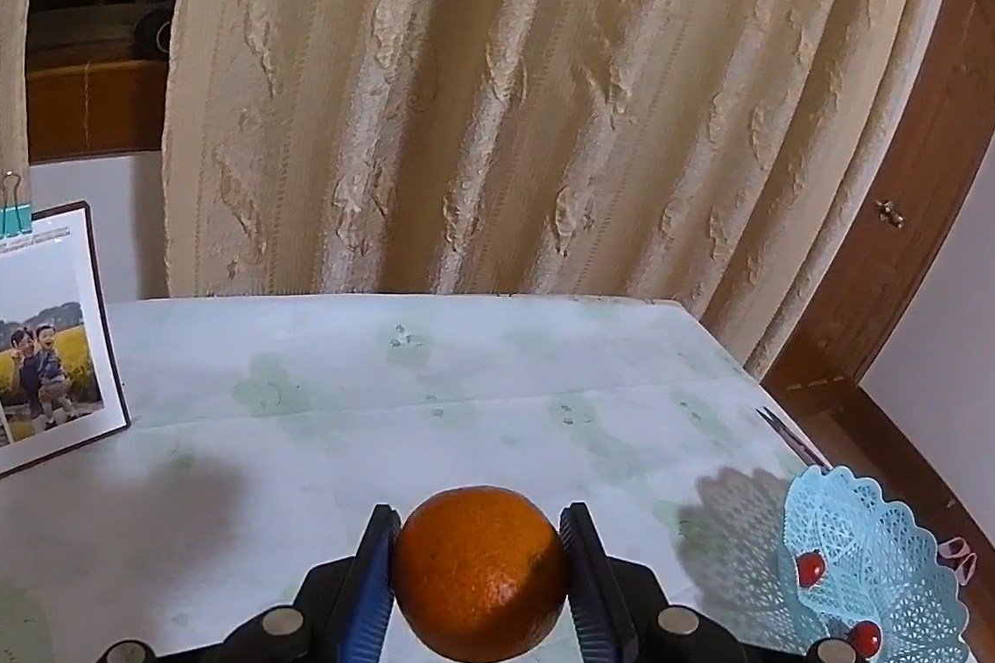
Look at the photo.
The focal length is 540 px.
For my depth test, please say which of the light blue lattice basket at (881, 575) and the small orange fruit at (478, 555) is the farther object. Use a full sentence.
When the light blue lattice basket at (881, 575) and the small orange fruit at (478, 555) are compared by camera distance, the farther is the light blue lattice basket.

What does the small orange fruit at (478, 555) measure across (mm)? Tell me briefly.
The small orange fruit at (478, 555) has a width of 35mm.

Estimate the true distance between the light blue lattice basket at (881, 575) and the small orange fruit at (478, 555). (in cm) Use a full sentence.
The estimated distance from the small orange fruit at (478, 555) to the light blue lattice basket at (881, 575) is 43.7cm.

